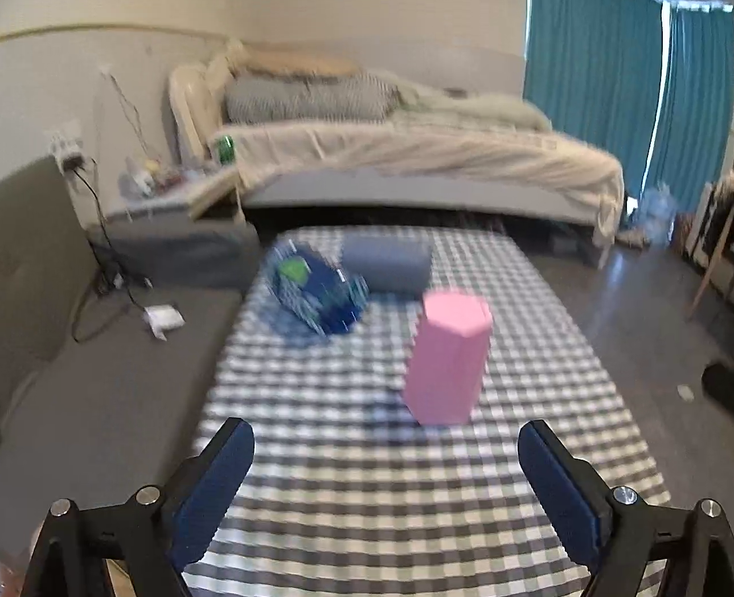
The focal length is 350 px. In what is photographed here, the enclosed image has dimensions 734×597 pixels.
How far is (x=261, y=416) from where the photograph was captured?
272mm

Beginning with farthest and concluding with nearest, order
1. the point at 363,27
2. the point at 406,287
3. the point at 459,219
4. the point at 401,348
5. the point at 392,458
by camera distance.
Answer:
1. the point at 363,27
2. the point at 459,219
3. the point at 406,287
4. the point at 401,348
5. the point at 392,458

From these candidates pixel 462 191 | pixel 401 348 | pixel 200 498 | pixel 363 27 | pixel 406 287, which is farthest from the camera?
pixel 363 27

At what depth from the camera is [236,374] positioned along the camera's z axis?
31.3 centimetres

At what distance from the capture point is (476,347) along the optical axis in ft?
0.761

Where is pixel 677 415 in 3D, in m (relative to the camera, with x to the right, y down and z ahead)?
(1.045, 0.371, 0.781)

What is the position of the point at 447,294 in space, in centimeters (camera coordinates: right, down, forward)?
(6.0, -0.4, 25.6)

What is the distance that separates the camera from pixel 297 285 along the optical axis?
0.343 meters

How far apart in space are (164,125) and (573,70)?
3146mm

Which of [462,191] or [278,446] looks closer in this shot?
[278,446]

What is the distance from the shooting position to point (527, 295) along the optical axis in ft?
1.409

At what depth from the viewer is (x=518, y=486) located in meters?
0.214

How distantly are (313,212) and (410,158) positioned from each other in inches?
27.04

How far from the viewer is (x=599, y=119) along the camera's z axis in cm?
244.0

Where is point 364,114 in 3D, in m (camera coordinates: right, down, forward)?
(-0.019, -0.839, 1.446)

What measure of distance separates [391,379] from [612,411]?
22.1cm

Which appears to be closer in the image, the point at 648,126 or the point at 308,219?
the point at 308,219

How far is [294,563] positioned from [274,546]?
0.018m

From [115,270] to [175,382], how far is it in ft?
1.648

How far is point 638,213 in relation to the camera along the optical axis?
225.3cm

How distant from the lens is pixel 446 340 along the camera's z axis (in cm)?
22.8

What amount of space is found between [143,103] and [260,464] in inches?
58.63
